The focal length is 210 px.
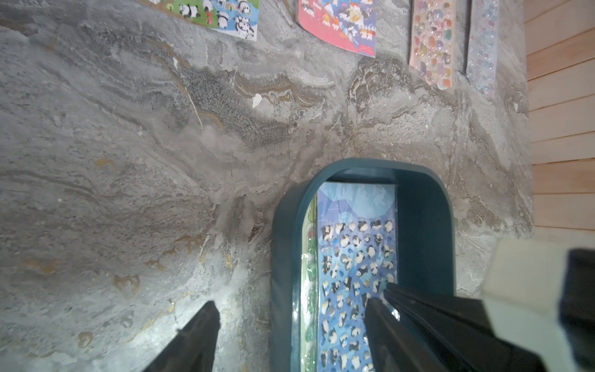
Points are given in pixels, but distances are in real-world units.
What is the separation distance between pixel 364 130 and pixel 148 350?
25.4 cm

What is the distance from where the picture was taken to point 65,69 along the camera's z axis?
12.3 cm

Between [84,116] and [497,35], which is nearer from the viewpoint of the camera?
[84,116]

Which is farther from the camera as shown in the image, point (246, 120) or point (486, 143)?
point (486, 143)

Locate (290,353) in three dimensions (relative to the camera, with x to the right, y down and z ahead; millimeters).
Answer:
(-1, 98, 134)

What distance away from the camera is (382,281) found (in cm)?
21.0

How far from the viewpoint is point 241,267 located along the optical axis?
167 millimetres

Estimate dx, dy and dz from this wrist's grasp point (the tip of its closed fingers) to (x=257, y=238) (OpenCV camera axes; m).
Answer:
(-0.029, -0.013, 0.078)

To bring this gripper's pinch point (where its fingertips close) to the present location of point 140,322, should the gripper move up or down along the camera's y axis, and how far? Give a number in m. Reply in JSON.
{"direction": "down", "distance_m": 0.031}

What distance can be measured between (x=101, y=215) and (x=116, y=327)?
0.067m

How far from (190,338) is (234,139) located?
0.422 feet

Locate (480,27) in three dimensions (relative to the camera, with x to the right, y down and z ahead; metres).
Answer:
(0.308, -0.250, 0.341)

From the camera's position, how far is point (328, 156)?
20.7cm

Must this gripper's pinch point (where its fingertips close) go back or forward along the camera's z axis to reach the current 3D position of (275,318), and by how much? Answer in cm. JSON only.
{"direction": "forward", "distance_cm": 7.0}

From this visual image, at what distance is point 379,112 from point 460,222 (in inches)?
8.35

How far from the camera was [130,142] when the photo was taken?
13.7cm

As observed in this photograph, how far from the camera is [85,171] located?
0.416ft

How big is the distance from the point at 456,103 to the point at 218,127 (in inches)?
13.73

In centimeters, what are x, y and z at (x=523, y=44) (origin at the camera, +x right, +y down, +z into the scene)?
(48.1, -28.4, 43.3)

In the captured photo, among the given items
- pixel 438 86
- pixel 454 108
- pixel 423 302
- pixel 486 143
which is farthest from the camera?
pixel 486 143

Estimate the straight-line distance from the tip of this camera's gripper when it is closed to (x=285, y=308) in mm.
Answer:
55

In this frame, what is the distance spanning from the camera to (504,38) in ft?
1.282

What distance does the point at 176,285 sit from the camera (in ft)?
0.480

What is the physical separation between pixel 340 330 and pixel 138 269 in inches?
6.60

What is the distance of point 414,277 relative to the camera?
21.0 cm

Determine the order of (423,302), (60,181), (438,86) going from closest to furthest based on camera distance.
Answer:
(60,181), (423,302), (438,86)

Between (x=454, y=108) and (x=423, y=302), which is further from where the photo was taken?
(x=454, y=108)
